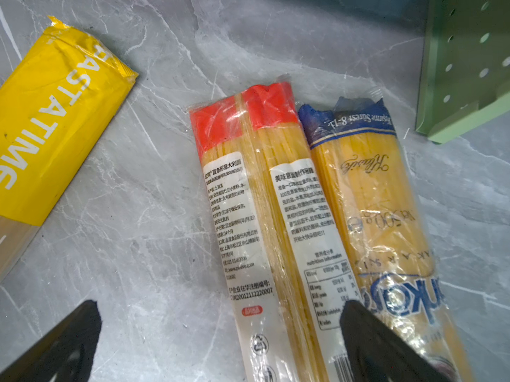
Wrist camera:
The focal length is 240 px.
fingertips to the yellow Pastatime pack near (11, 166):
7 in
